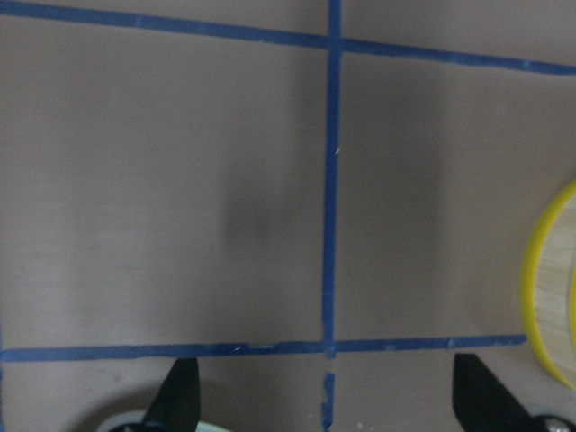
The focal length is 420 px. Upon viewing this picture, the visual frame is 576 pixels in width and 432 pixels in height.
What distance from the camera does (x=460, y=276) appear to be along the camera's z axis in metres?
0.348

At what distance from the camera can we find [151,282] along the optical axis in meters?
0.303

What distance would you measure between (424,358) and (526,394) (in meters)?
0.108

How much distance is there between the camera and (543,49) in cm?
34.8

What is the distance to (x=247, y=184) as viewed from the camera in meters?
0.310

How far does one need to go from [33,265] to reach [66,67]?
0.138 m

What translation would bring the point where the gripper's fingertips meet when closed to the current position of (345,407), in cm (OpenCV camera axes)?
(3.2, 9.6, 17.8)

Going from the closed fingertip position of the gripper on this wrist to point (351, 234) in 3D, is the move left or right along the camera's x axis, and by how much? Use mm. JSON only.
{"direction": "right", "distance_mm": 35}

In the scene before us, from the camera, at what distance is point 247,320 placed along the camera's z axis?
318 mm

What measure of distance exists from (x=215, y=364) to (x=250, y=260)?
0.274ft

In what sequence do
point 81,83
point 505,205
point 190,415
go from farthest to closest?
point 505,205, point 81,83, point 190,415

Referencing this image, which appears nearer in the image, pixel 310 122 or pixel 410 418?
pixel 310 122

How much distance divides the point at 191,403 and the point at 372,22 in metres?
0.294

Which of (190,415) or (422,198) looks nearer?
(190,415)

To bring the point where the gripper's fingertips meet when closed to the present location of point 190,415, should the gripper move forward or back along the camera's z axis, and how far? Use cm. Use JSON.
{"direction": "back", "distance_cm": 2.5}

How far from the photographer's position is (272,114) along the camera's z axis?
309mm

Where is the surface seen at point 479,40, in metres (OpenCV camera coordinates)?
(0.152, -0.143, 0.337)

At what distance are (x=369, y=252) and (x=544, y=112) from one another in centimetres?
19.3

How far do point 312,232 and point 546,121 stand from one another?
22.3cm

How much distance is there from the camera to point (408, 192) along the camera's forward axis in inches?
13.16

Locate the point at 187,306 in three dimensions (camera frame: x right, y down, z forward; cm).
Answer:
(-7.6, 6.6, 30.9)

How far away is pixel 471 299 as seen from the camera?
1.154 ft

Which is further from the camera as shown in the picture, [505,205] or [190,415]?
[505,205]

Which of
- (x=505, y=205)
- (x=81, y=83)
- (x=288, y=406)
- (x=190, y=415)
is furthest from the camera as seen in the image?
(x=505, y=205)

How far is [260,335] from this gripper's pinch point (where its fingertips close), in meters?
0.168

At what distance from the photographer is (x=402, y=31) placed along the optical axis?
324 millimetres

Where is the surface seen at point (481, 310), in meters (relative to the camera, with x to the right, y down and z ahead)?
(0.163, 0.079, 0.354)
